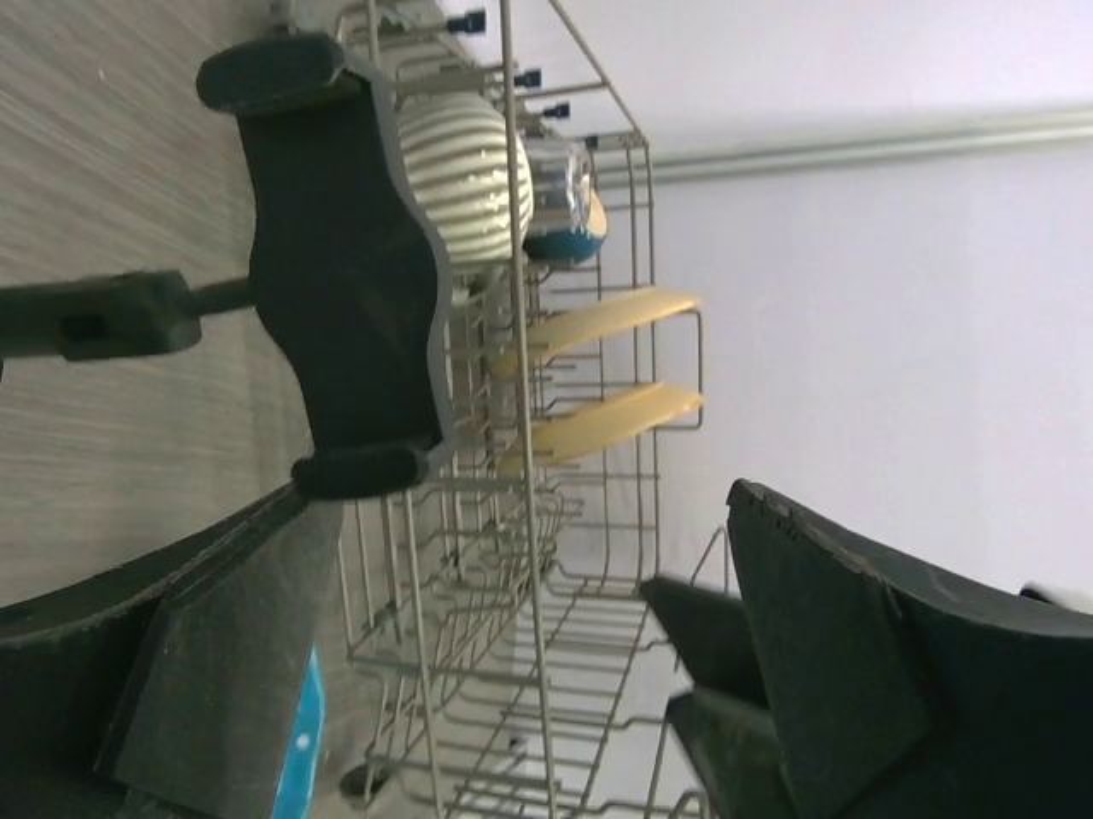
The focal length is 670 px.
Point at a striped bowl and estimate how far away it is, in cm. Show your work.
Position in the image: (453, 132)
Opposite edges: (449, 94), (460, 263)
Span in pixels = sqrt((460 - 449)^2 + (263 - 94)^2) = 169 px
True span: about 9.3 cm
Distance from the camera = focal length * true span / span in pixels = 670 * 9.3 / 169 = 36.9 cm
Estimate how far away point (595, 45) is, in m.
0.682
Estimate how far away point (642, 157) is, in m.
0.863
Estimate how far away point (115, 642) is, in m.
0.070
